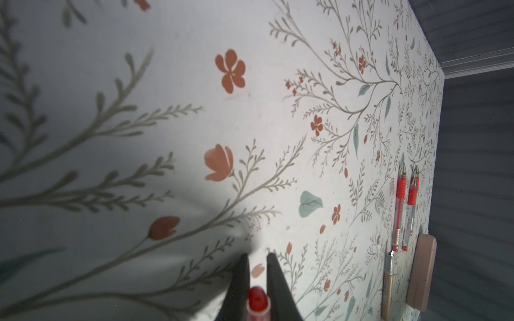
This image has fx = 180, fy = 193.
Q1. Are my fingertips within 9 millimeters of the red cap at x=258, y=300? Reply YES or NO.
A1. NO

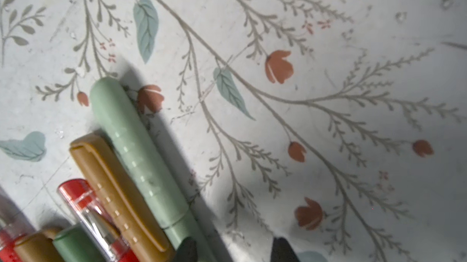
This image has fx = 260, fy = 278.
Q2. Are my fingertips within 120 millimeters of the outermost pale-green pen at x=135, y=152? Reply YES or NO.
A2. YES

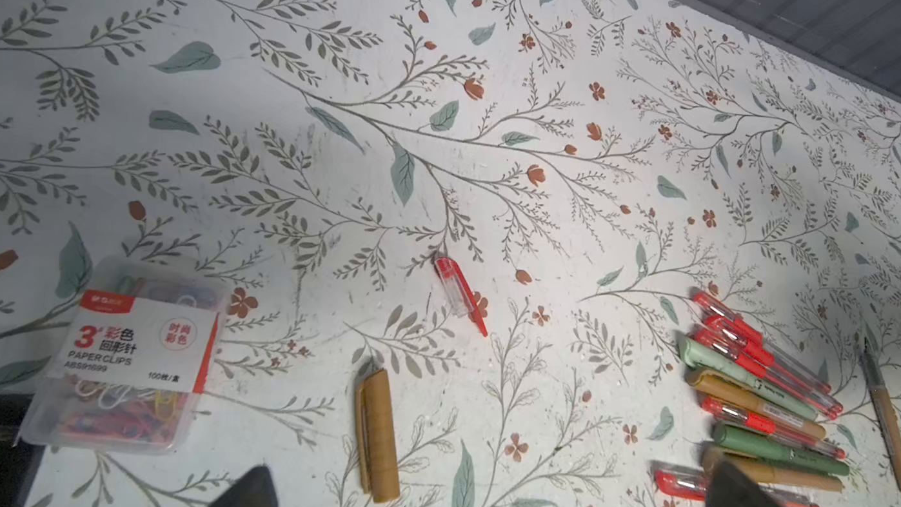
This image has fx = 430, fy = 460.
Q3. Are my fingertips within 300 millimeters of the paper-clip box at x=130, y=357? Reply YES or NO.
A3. YES

